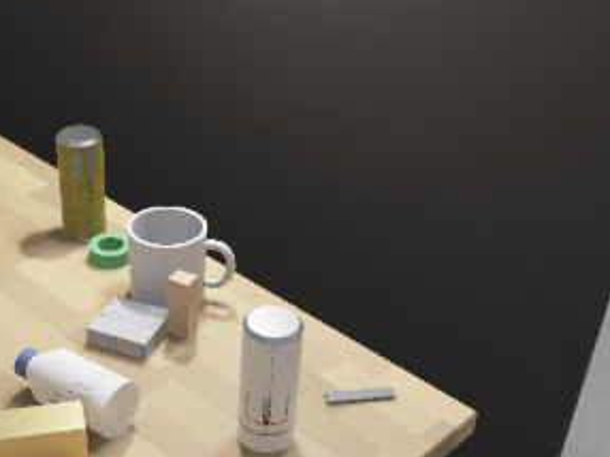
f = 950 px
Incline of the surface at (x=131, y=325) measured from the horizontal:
0°
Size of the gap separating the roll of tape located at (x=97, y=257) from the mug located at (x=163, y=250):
0.03 m
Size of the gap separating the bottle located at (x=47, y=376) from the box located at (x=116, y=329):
0.06 m
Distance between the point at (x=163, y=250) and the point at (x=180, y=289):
0.05 m
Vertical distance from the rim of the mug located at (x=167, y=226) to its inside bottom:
0.08 m
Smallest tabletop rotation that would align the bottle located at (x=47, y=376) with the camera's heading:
62°
